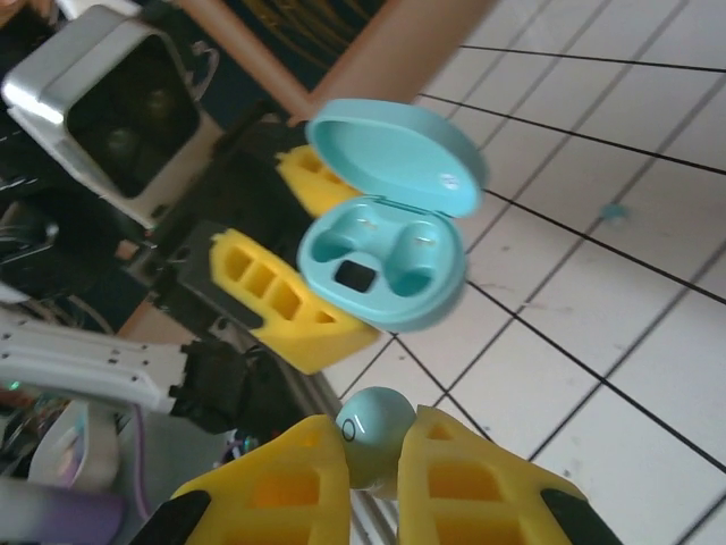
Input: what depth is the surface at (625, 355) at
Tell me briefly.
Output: Depth: 353 mm.
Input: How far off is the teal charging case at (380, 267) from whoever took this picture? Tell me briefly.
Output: 137 mm.
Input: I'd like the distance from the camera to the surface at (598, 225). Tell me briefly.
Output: 421 mm, roughly.
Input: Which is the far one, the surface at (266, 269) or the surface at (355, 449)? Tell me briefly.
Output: It would be the surface at (266, 269).
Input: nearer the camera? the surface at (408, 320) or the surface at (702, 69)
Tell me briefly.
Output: the surface at (408, 320)
